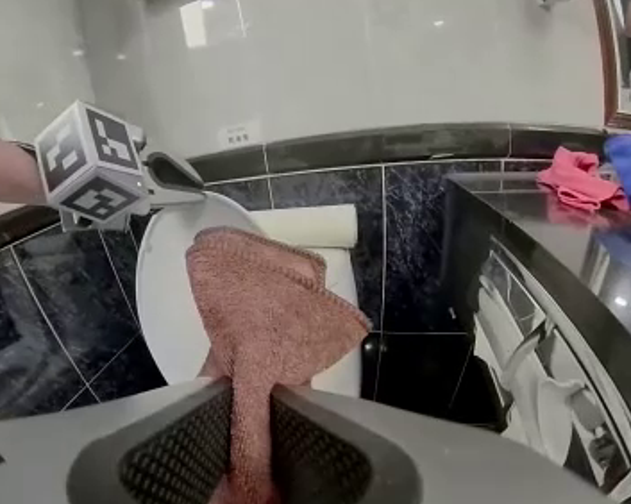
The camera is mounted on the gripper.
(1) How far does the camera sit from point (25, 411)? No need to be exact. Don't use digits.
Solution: Thirty-two centimetres.
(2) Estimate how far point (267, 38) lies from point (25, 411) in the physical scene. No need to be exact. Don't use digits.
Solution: Ninety-three centimetres.
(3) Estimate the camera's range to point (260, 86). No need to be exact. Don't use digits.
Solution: Forty-six centimetres.
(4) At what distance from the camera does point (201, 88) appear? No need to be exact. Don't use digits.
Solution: Forty-seven centimetres.
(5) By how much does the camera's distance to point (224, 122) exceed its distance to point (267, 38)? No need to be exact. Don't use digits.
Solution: Eight centimetres.
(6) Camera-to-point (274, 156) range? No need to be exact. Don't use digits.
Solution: Fifty-two centimetres.
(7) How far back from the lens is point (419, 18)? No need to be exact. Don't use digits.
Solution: Thirty-eight centimetres.
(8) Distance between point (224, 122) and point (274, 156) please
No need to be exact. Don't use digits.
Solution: Thirteen centimetres.
